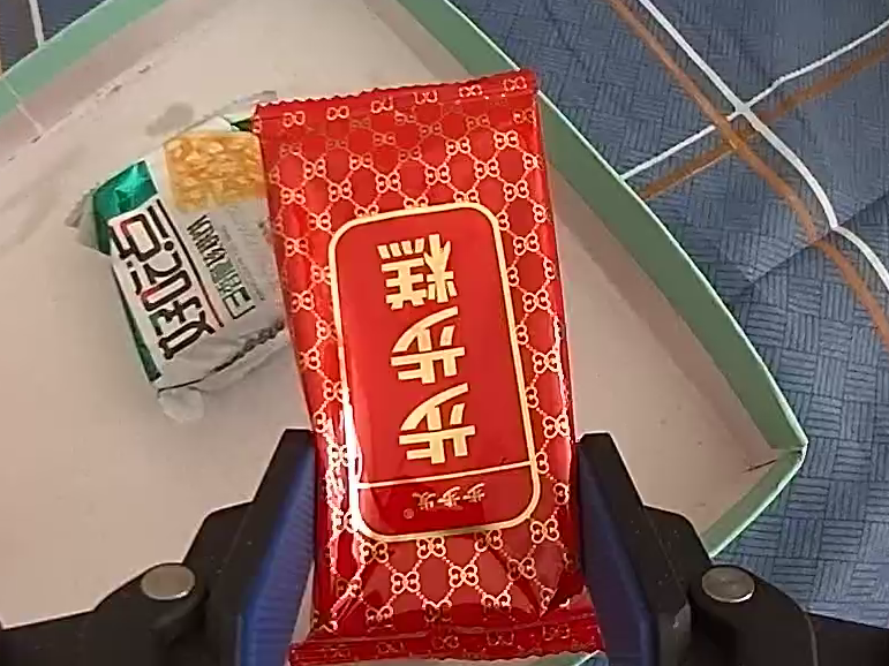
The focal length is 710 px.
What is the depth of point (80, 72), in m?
0.22
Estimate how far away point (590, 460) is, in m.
0.10
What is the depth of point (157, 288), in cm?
16.8
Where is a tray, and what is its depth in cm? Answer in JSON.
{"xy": [57, 478], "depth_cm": 17.9}
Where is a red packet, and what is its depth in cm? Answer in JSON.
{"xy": [409, 203], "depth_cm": 12.6}
